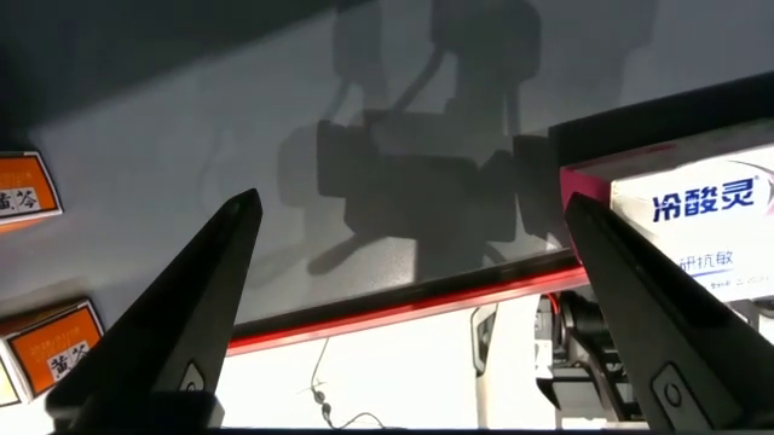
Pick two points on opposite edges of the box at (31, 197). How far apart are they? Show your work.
Actual span ~ 3.9 cm
Opposite edges: (31, 152), (31, 224)
Apparent span = 224 - 152 = 72 px
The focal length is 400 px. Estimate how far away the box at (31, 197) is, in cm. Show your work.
Depth = focal length * actual span / apparent span = 400 * 3.9 / 72 = 21.7 cm
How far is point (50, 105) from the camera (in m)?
0.21
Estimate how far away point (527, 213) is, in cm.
17.9
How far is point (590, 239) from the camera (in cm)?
11.7
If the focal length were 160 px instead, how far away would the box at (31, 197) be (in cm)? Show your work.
Depth = focal length * actual span / apparent span = 160 * 3.9 / 72 = 8.7 cm
